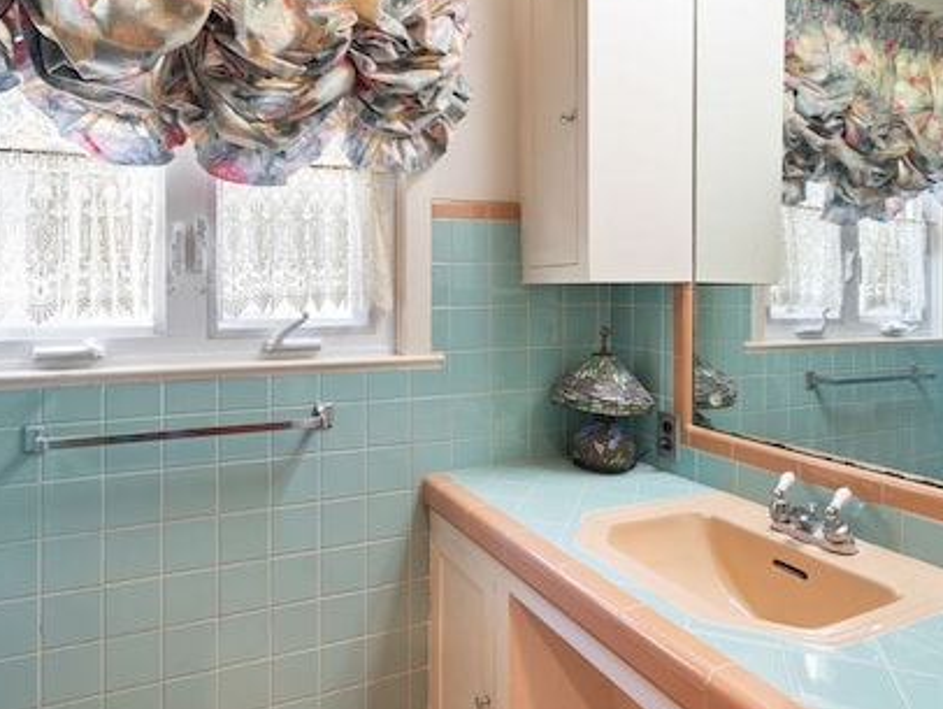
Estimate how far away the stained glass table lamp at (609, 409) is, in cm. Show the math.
Edge pixels: (602, 326), (602, 473)
Physical size ≈ 38.5 cm
Size in pixels = 473 − 326 = 147 px
Focal length ≈ 630 px
Distance from the camera = focal length × physical size ÷ size in pixels = 630 × 38.5 ÷ 147 = 165.0 cm
